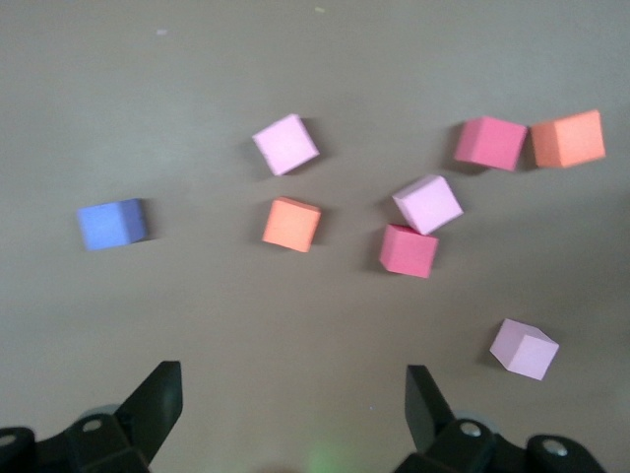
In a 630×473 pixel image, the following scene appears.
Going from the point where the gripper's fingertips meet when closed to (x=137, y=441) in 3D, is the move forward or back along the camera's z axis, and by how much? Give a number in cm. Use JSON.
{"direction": "back", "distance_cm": 4.7}

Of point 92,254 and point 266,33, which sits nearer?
point 266,33

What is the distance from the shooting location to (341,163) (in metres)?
0.57

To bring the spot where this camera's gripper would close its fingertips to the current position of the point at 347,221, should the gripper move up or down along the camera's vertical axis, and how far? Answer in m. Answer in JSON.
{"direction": "up", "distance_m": 0.092}

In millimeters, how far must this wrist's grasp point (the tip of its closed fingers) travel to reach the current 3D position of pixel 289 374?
504

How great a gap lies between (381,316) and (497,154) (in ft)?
0.98

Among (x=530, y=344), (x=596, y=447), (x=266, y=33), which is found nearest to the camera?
(x=266, y=33)

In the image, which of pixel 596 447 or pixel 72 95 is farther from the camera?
pixel 596 447

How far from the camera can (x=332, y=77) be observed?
54.1 cm

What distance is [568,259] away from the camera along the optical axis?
60.5 cm

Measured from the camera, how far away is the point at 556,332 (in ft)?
2.08

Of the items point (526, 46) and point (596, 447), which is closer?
point (526, 46)

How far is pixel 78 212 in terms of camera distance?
57.7cm

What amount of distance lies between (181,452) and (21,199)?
19.43 inches

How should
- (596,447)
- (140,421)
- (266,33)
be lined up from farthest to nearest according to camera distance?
1. (596,447)
2. (266,33)
3. (140,421)

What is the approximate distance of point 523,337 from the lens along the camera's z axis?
1.865ft

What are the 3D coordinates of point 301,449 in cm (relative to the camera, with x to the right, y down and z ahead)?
(-2.9, 37.0, 67.2)

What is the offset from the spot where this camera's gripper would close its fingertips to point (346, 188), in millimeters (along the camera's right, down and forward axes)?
(52, -140, 411)

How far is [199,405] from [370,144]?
1.693ft

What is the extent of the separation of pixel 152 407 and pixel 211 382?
1.843 ft

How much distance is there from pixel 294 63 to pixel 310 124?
0.282 feet

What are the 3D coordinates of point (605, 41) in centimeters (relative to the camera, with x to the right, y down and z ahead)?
(40.8, -28.1, 53.8)

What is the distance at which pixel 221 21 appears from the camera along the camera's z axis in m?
0.52

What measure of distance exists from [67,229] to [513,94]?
2.290 ft

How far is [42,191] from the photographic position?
0.57 meters

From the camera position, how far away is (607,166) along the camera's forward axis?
57.5 centimetres

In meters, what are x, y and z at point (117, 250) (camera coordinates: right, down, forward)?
(-0.312, 0.016, 0.590)
